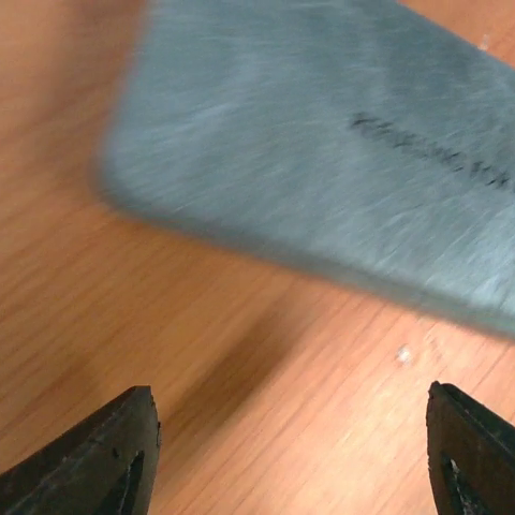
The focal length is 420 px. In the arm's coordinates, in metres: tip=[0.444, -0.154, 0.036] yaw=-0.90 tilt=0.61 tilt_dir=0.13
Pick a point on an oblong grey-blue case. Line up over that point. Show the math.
Oblong grey-blue case: pixel (337, 140)
Going straight down, the gripper lands at: (261, 388)
Gap right in the picture: about 0.008 m
Gap up in the picture: about 0.060 m
Picture right, in the arm's axes = (cos(yaw), sin(yaw)) = (cos(-0.90), sin(-0.90)) = (0.622, -0.783)
Picture up, in the arm's axes = (-sin(yaw), cos(yaw)) = (0.783, 0.622)
Move = gap right * picture right + gap up * picture up = 0.008 * (0.622, -0.783) + 0.060 * (0.783, 0.622) = (0.052, 0.031) m
Target = tip + move = (0.444, -0.154) + (0.052, 0.031) = (0.496, -0.123) m
Length of the move = sqrt(0.052^2 + 0.031^2) = 0.061 m
Lined up to begin with (within 0.02 m)? 0.061 >= 0.02, so no
